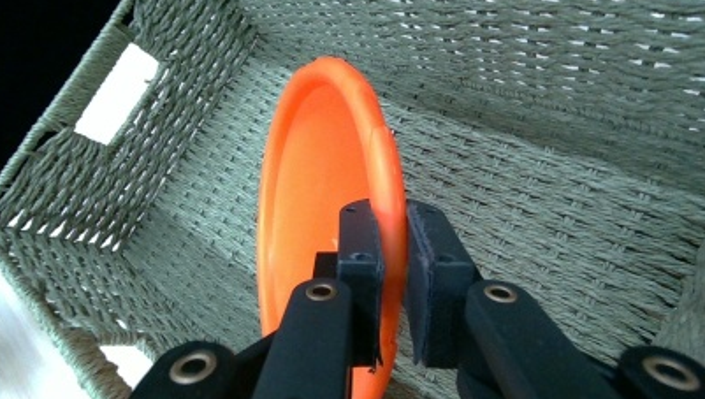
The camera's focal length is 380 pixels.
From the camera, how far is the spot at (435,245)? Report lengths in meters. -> 0.080 m
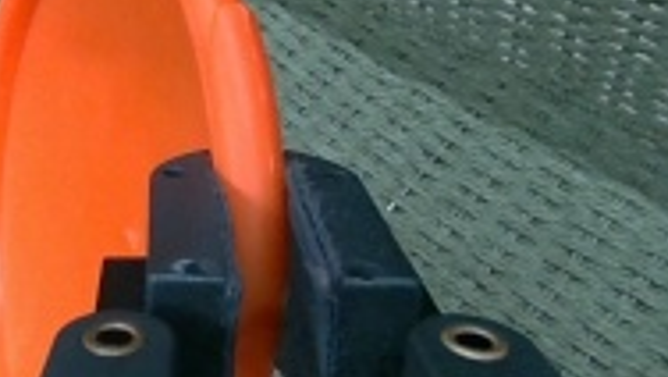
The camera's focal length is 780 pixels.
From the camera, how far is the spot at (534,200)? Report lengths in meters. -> 0.372 m
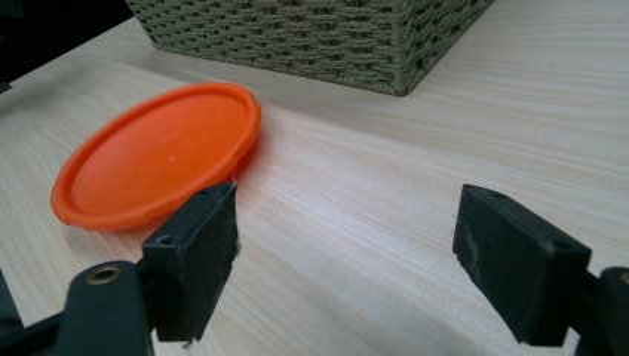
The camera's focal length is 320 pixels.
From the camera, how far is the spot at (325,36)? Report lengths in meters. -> 0.233 m
